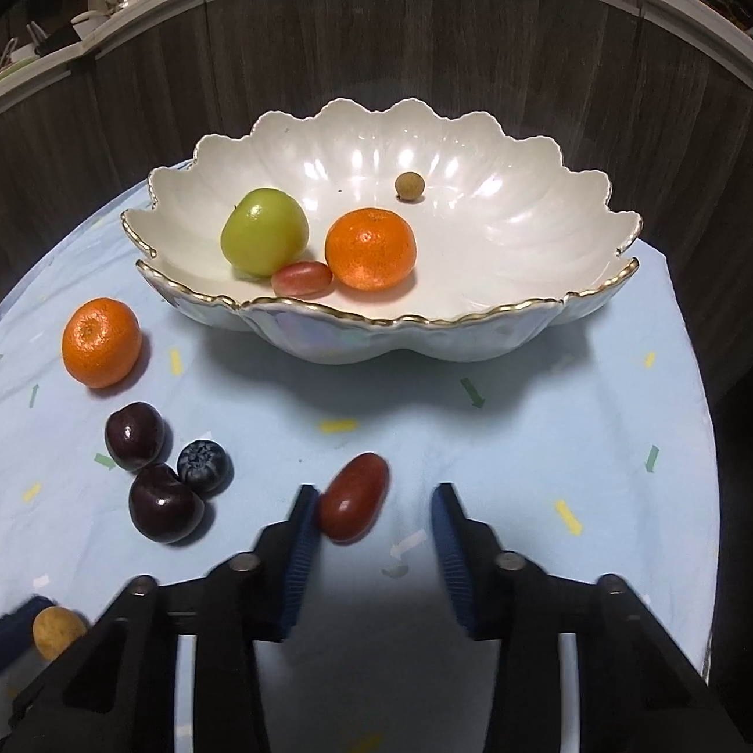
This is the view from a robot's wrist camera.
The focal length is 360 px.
the small red oval fruit at (x=348, y=504) physical width = 0.018 metres.
depth reading for the blueberry at (x=203, y=465) = 0.120 metres.
longest side of the small red oval fruit at (x=348, y=504) = 0.033 metres.
